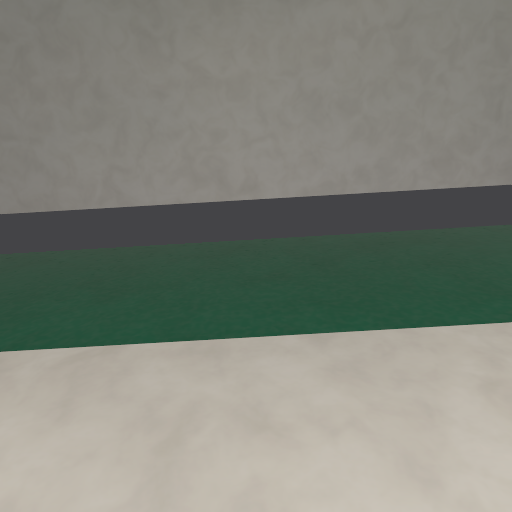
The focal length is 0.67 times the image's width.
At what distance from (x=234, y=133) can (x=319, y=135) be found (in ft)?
4.279

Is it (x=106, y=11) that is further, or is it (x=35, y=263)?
(x=106, y=11)

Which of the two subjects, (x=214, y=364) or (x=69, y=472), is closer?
(x=69, y=472)

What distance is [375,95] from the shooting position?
205.85 inches

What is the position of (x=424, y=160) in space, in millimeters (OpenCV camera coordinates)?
(2657, -1506, 5537)

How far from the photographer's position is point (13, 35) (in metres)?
4.906

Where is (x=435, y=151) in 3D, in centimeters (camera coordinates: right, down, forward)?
(281.0, -163.6, 549.7)

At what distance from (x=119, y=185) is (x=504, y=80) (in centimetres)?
604.1

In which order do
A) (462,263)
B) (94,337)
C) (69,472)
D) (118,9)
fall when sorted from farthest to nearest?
(118,9)
(462,263)
(94,337)
(69,472)

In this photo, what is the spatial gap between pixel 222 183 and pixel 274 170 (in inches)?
33.47

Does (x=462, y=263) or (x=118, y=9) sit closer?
(x=462, y=263)

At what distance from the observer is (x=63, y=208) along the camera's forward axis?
5675mm

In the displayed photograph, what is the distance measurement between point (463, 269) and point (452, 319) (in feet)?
2.563

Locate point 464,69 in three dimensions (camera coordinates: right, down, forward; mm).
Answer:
(3052, -2730, 5140)

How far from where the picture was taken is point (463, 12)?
16.119ft

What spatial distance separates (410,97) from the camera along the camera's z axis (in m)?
5.246

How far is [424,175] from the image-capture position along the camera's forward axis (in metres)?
5.610

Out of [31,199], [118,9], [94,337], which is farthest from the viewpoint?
[31,199]

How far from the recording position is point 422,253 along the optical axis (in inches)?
108.19

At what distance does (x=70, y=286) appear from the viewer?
8.186ft

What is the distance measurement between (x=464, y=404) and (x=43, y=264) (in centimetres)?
315.3

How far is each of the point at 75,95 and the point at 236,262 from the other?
420.2 cm

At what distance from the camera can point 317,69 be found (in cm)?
510.6
